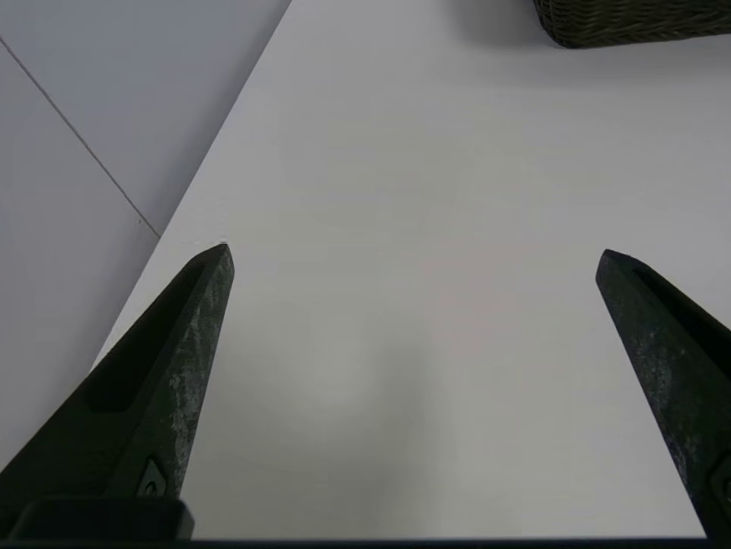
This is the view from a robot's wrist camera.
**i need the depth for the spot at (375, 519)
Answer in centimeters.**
21.5 cm

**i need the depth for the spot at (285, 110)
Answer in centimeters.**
39.1 cm

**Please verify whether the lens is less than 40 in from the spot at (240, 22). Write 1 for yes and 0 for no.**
1

